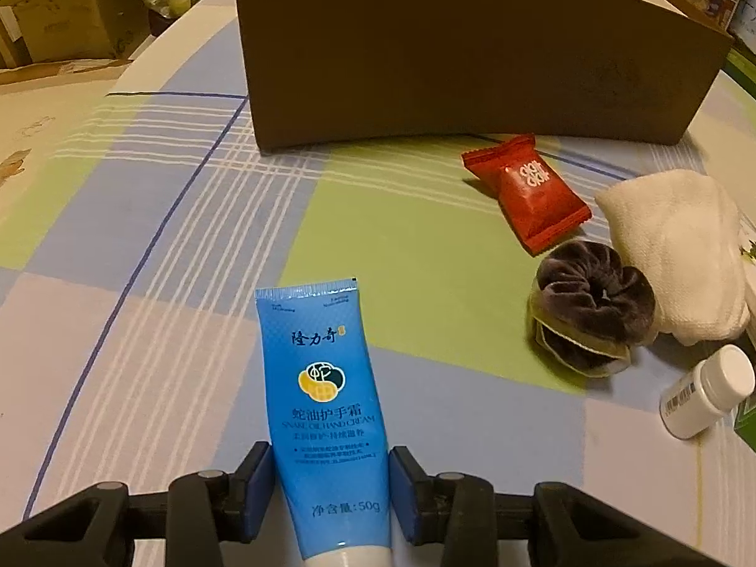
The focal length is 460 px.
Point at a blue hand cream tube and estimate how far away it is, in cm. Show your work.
Location: (325, 418)
Opposite edges: (271, 441), (384, 427)
Span in pixels = √((384 - 271)² + (441 - 427)²) = 114 px
Real span ≈ 3.8 cm
Depth = focal length · real span / span in pixels = 460 · 3.8 / 114 = 15.3 cm
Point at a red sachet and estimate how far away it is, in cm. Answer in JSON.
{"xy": [542, 208], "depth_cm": 21.9}
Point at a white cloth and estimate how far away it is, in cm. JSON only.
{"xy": [673, 222], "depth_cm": 16.7}
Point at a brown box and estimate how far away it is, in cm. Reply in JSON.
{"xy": [356, 45], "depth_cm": 20.1}
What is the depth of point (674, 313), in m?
0.170
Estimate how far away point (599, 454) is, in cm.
17.2
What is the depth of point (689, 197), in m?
0.165
